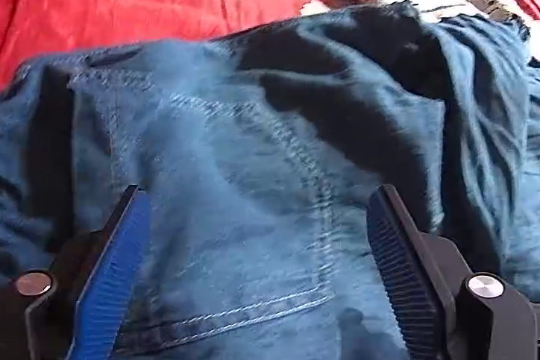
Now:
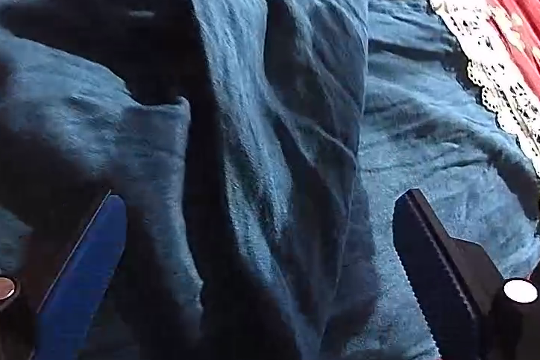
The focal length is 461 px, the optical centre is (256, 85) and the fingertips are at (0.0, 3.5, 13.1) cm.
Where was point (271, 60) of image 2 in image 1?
[476, 87]
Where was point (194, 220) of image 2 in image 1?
[444, 173]
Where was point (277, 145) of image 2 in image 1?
[483, 140]
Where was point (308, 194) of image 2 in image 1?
[500, 172]
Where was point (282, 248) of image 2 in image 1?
[488, 201]
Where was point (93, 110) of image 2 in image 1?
[398, 95]
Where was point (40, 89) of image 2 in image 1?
[369, 77]
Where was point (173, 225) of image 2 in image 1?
[435, 172]
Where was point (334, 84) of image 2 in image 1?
[513, 111]
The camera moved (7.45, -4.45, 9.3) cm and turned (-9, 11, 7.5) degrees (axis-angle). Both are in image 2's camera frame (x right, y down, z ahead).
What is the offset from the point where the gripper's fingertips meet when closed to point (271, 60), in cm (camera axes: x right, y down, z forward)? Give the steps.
Same point in image 1: (476, 87)
Lens distortion: too large to triangulate
Depth by eye ≈ 18.4 cm
Right of the camera = (x − centre x) × depth ÷ focal length = (271 − 256) × 18.4 ÷ 461 = 0.6 cm
Down from the camera = (y − centre y) × depth ÷ focal length = (60 − 85) × 18.4 ÷ 461 = -1.0 cm
Offset = (right, down, depth) − fingertips = (0.6, -1.0, 18.4) − (0.0, 3.5, 13.1) = (0.6, -4.5, 5.3) cm
Between the fingers? no
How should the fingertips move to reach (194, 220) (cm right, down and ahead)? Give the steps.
Same point in image 1: (444, 173)
Lens distortion: too large to triangulate
Depth by eye ≈ 14.3 cm
Right of the camera = (x − centre x) × depth ÷ focal length = (194 − 256) × 14.3 ÷ 461 = -1.9 cm
Down from the camera = (y − centre y) × depth ÷ focal length = (220 − 85) × 14.3 ÷ 461 = 4.2 cm
Offset = (right, down, depth) − fingertips = (-1.9, 4.2, 14.3) − (0.0, 3.5, 13.1) = (-1.9, 0.7, 1.2) cm
Between the fingers? maybe
